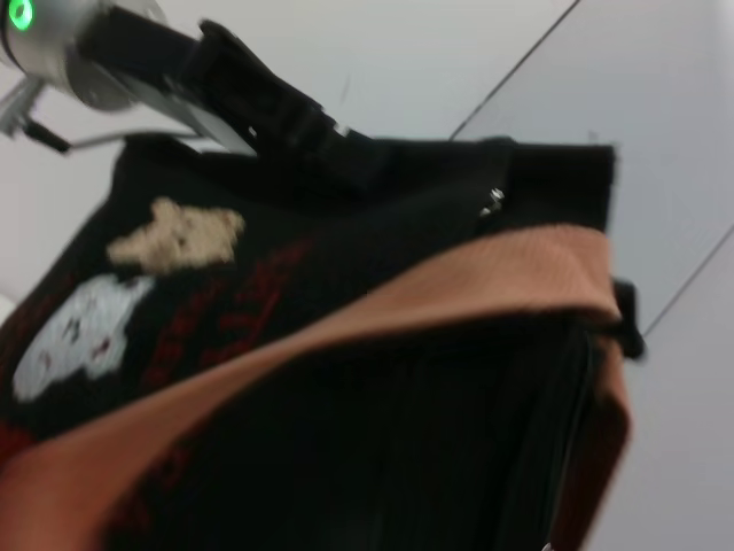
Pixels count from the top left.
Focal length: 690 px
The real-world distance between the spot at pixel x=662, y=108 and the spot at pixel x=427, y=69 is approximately 10.1 inches.
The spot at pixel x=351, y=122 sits 30.9 inches from the camera.
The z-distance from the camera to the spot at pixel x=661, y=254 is 25.1 inches.
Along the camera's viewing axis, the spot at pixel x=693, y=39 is 30.6 inches out.
